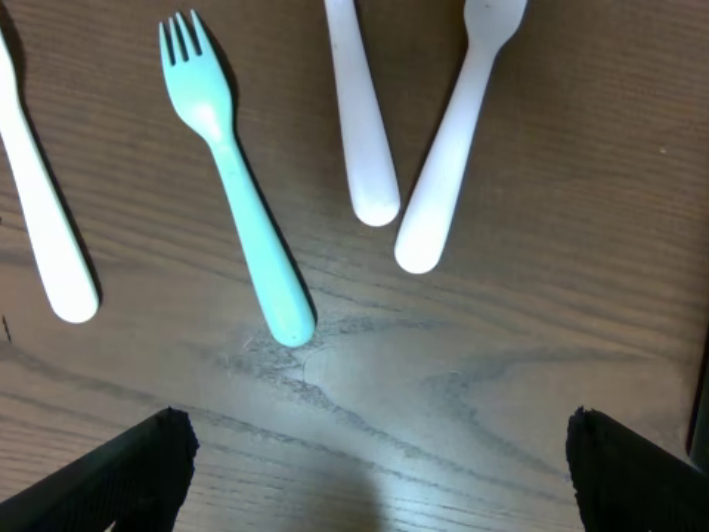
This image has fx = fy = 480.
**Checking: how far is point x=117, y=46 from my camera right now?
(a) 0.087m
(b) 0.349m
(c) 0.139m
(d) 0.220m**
d

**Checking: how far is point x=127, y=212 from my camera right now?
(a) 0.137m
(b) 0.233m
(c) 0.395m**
b

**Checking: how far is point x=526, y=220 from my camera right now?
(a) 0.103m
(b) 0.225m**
b

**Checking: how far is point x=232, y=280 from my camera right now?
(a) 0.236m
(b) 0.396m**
a

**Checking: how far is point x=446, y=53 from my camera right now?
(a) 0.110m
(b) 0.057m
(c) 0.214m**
c

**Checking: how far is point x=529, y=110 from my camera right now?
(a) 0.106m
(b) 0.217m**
b

